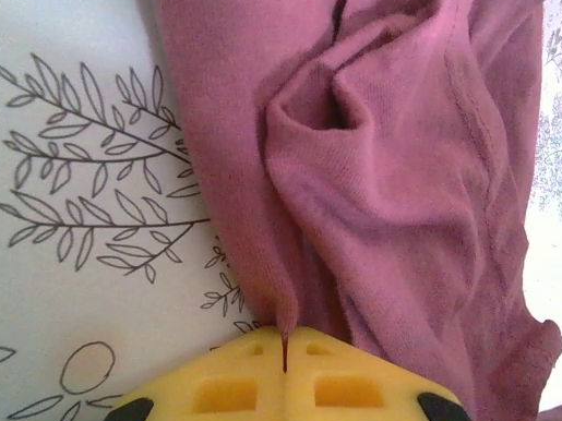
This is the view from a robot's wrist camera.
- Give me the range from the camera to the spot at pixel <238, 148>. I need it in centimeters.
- about 7 cm
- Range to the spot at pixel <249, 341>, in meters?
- about 0.08 m
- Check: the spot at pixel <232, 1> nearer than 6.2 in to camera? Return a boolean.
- true
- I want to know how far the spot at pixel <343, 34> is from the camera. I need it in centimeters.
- about 9 cm
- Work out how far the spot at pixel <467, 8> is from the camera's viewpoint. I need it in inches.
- about 5 in
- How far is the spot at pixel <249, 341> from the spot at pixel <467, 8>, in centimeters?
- about 11 cm
